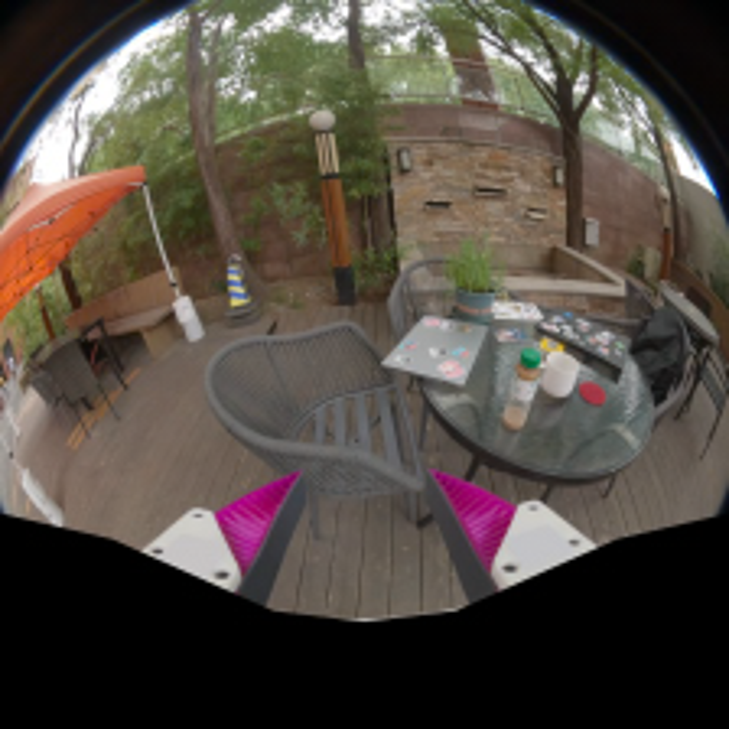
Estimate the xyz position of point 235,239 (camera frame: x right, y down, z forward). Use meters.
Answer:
(-1.462, -1.407, 2.779)

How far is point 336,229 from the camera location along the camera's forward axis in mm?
2564

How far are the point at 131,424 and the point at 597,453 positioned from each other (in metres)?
2.602

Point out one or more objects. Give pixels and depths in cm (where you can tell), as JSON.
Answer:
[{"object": "orange umbrella", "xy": [60, 229]}, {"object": "green cap", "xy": [532, 359], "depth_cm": 44.5}, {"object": "tall patio heater", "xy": [330, 203], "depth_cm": 242.5}, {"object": "white cup", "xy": [561, 372], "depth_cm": 52.8}, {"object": "stone wall", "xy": [489, 190], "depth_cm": 307.2}, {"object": "round glass tabletop", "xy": [548, 424]}]

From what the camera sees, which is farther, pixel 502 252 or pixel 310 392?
pixel 502 252

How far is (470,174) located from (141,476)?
4.585 meters

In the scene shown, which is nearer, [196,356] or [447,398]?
[447,398]

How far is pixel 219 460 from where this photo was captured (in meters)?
1.367

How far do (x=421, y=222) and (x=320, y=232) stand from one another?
4.936 ft

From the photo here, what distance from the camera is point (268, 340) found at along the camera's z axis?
3.104 ft

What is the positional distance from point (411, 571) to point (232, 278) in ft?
9.820

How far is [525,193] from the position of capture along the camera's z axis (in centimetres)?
303.0

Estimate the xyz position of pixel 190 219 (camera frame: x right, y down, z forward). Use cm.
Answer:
(-205.0, -168.6, 255.3)

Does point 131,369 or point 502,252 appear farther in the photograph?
point 502,252

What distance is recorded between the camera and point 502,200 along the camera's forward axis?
3.137 metres

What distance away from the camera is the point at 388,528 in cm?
103.6

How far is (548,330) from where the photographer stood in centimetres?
79.0

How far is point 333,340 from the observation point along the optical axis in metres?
1.045
